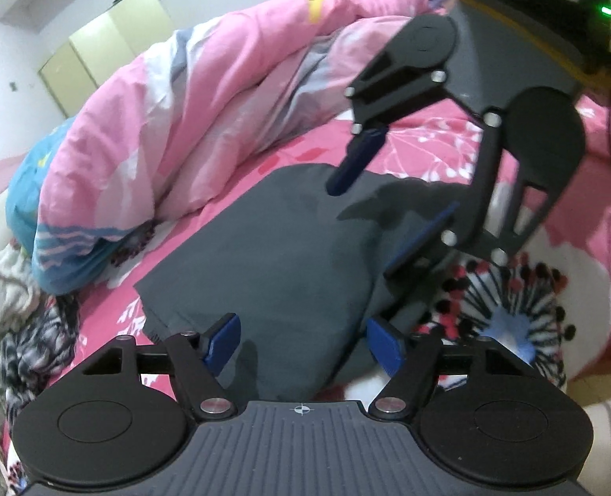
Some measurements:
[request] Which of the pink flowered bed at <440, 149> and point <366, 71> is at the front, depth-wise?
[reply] Point <366, 71> is nearer the lens.
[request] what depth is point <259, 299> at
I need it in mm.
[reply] That's 187 mm.
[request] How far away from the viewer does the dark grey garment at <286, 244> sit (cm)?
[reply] That's 22.1 cm.
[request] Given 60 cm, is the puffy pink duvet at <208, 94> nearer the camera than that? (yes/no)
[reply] yes
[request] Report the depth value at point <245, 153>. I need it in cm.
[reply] 49.5 cm, roughly.
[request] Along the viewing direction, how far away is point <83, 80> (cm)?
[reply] About 141.8 cm from the camera.
